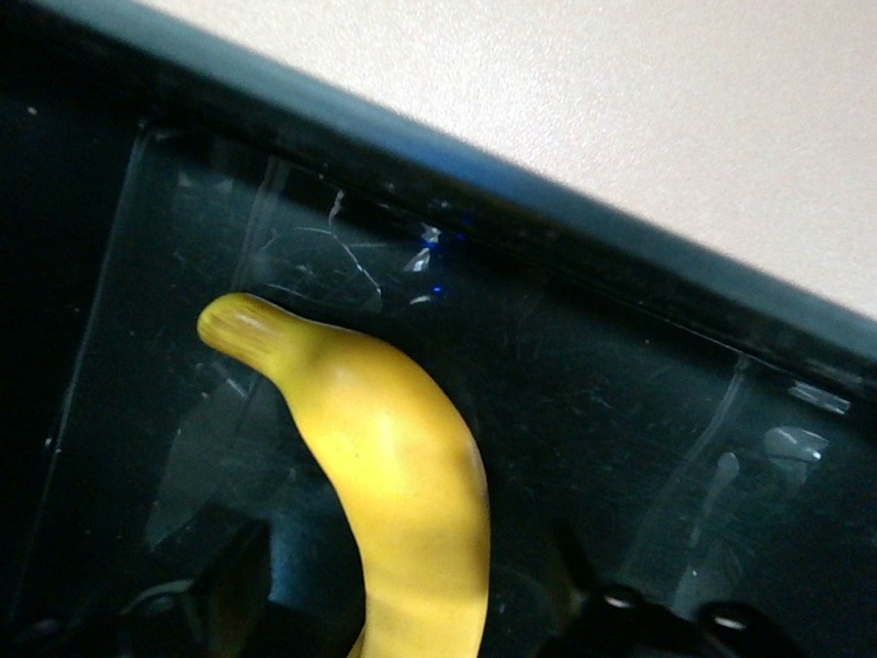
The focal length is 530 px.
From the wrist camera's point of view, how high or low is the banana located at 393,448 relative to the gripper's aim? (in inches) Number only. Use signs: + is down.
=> -1.6
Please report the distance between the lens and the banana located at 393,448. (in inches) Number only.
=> 4.8
